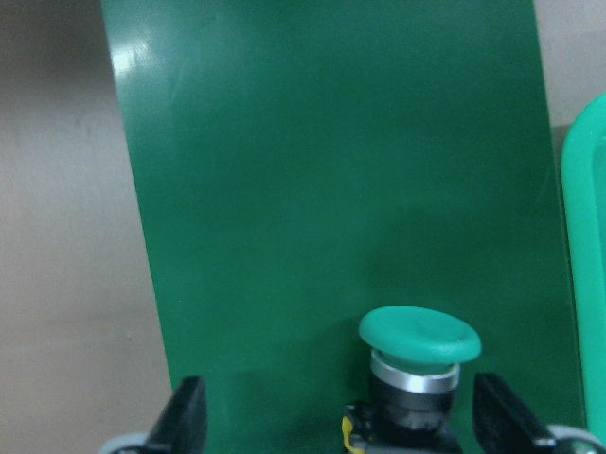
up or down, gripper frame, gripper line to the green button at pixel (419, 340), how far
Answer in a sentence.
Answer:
In the gripper's frame, the green button at pixel (419, 340) sits relative to its pointing line, up or down, at 1.0 inches up.
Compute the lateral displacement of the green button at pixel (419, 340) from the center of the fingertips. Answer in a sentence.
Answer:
Centering the tool tip on the green button at pixel (419, 340) calls for a sideways translation of 0.9 inches right.
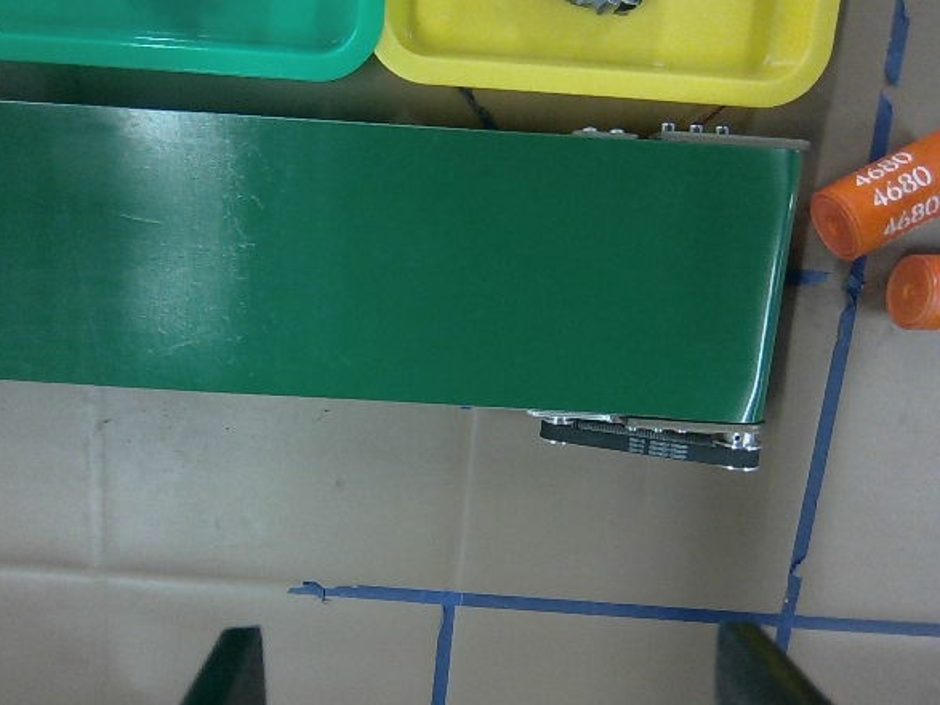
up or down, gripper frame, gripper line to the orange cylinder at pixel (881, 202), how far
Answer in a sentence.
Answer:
In the gripper's frame, the orange cylinder at pixel (881, 202) sits relative to its pointing line, up or down, at 5.1 inches up.
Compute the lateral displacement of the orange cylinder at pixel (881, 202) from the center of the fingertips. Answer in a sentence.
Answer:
Centering the tool tip on the orange cylinder at pixel (881, 202) calls for a sideways translation of 9.7 inches right.
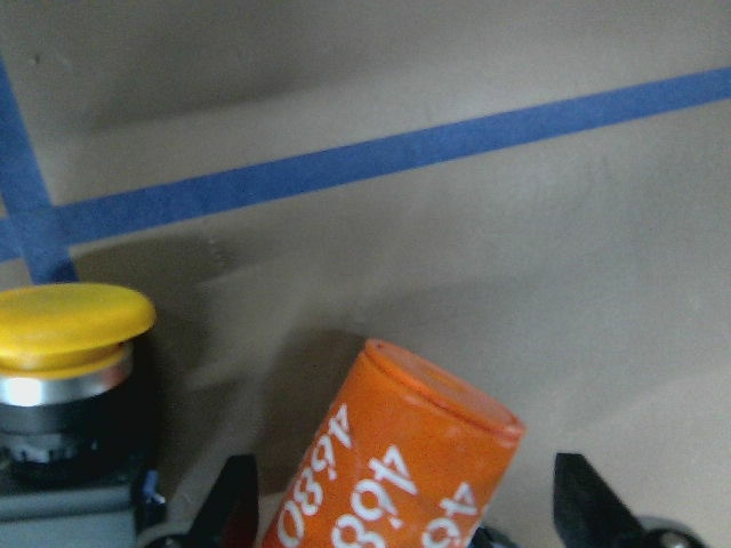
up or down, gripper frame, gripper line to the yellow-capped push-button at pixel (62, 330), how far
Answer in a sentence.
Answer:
In the gripper's frame, the yellow-capped push-button at pixel (62, 330) sits relative to its pointing line, up or down, at 2.1 inches up.
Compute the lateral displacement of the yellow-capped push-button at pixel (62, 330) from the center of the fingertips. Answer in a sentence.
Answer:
Centering the tool tip on the yellow-capped push-button at pixel (62, 330) calls for a sideways translation of 2.9 inches left.
